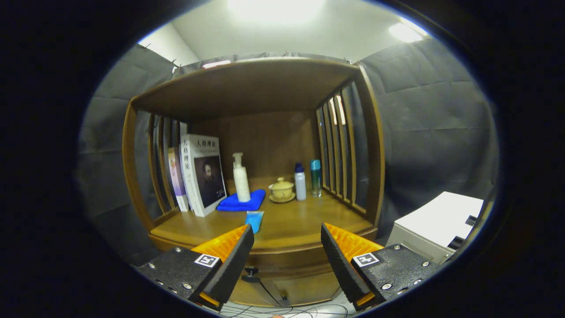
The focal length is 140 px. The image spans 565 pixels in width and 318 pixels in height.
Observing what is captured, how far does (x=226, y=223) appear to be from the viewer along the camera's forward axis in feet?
1.044

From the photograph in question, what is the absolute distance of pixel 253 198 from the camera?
447 millimetres

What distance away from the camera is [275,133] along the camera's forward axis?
54.6 cm

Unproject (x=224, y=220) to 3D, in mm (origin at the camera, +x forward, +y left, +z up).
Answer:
(333, 164, -169)

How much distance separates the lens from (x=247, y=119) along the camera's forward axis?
0.526m

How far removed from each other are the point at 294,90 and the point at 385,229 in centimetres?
132.7

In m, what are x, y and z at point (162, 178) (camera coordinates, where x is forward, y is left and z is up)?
(0.309, 0.367, -0.047)

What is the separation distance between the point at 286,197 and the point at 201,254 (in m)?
0.383

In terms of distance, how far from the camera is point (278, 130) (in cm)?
54.6

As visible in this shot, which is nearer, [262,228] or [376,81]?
[262,228]

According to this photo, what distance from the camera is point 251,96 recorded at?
35.0cm

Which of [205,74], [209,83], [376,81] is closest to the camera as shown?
[205,74]

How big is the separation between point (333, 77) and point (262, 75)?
0.525ft

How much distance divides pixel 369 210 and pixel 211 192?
0.436m

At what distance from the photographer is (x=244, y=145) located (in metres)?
0.536

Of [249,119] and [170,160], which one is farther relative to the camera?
[249,119]

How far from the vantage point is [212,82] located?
0.229 m

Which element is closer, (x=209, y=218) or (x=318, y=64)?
(x=318, y=64)

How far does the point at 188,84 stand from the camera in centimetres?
20.0

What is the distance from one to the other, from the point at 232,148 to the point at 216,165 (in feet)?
0.368

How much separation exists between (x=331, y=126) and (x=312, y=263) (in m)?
0.424

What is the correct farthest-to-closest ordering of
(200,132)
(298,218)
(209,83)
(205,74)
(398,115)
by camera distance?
(398,115) → (200,132) → (298,218) → (209,83) → (205,74)

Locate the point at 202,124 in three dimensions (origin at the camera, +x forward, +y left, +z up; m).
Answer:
(0.501, 0.345, 0.191)
